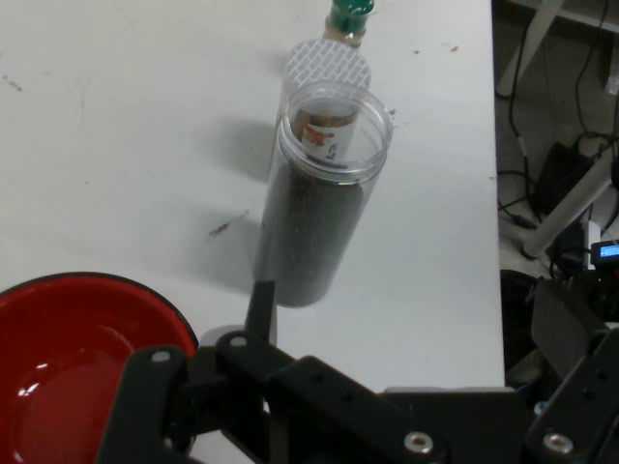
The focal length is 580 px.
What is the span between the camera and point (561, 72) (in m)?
1.499

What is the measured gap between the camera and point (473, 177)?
55.2cm

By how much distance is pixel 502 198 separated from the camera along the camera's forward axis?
4.106 feet

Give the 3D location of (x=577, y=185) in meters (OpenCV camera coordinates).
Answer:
(0.459, -0.079, 1.011)

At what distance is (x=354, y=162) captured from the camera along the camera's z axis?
1.013 ft

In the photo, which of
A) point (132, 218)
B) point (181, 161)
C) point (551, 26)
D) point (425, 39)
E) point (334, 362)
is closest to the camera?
point (334, 362)

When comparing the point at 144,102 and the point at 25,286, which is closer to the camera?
the point at 25,286

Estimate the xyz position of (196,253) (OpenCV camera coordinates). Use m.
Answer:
(-0.090, 0.018, 0.465)

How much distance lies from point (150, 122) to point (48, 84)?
9.8cm

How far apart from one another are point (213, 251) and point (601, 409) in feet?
1.269

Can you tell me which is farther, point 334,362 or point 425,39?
point 425,39

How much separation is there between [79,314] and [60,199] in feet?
0.418

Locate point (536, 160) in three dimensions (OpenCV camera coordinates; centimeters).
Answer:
(50.9, -15.9, 132.6)

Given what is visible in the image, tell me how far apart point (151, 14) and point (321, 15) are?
0.589 ft

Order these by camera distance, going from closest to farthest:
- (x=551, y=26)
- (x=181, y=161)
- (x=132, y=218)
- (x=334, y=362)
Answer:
(x=334, y=362) → (x=132, y=218) → (x=181, y=161) → (x=551, y=26)

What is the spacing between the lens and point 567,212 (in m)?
1.055

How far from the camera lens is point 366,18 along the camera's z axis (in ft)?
1.674

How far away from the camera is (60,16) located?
22.73 inches

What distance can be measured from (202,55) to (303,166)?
31.9 cm

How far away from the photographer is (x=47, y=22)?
57.1 cm

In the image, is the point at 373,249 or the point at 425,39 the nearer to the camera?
the point at 373,249

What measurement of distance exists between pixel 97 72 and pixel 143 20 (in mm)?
85

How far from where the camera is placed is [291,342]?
17.28 inches
